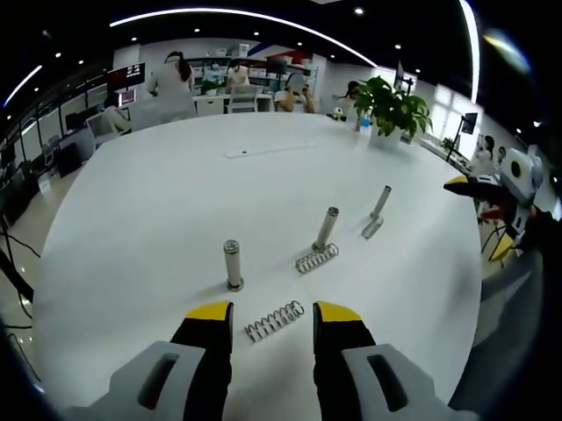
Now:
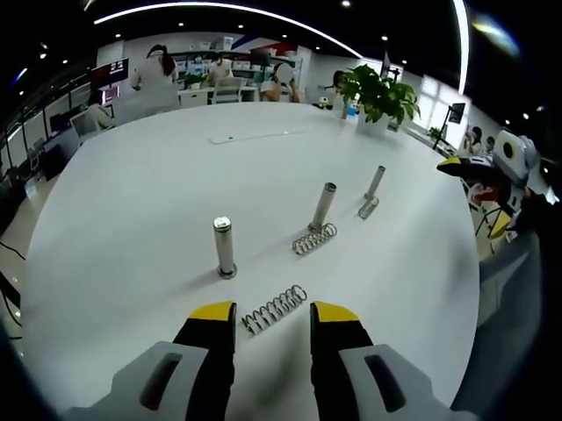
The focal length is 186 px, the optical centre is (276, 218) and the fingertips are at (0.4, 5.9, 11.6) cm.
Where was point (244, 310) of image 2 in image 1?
[247, 320]
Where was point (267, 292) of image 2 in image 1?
[269, 305]
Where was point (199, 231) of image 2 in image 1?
[210, 246]
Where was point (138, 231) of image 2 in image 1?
[151, 243]
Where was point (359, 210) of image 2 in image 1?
[363, 229]
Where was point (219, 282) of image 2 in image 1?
[226, 294]
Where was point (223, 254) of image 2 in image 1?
[232, 270]
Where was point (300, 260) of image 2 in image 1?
[302, 277]
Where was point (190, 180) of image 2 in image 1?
[203, 194]
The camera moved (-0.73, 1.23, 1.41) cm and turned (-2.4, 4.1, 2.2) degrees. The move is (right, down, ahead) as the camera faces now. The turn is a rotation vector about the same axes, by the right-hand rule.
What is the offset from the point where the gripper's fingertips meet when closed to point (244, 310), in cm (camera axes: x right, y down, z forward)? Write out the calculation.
Same point in image 1: (247, 320)
Lens distortion: too large to triangulate
Depth by eye: about 13.0 cm
Right of the camera: about -2.5 cm
Down from the camera: about 7.1 cm
Offset = (right, down, depth) - fingertips = (-2.5, 7.1, 13.0) - (0.4, 5.9, 11.6) = (-2.9, 1.2, 1.4) cm
Between the fingers? maybe
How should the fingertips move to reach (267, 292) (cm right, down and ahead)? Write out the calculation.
Same point in image 1: (269, 305)
Lens distortion: small
Corrected for the turn = (269, 305) rotated by (2.4, -4.1, -2.2) degrees = (259, 297)
Shift in x = 259 - 267 = -8 px, too small to triangulate
Depth by eye: about 14.4 cm
Right of the camera: about -0.8 cm
Down from the camera: about 6.1 cm
Offset = (right, down, depth) - fingertips = (-0.8, 6.1, 14.4) - (0.4, 5.9, 11.6) = (-1.2, 0.2, 2.8) cm
Between the fingers? no
